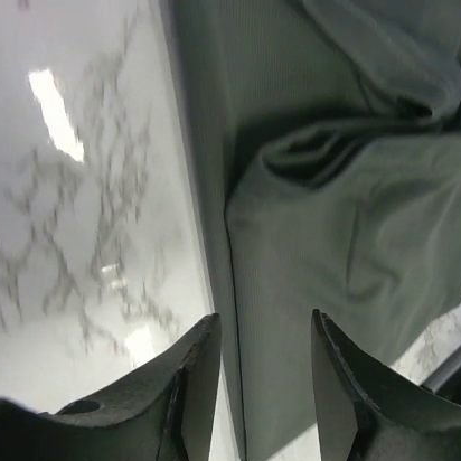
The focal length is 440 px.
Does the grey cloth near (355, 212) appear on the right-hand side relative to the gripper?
Yes
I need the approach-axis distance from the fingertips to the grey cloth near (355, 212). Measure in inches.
3.1 inches
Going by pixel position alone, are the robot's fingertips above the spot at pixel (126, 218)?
No
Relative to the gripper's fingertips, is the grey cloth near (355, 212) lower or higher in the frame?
Higher
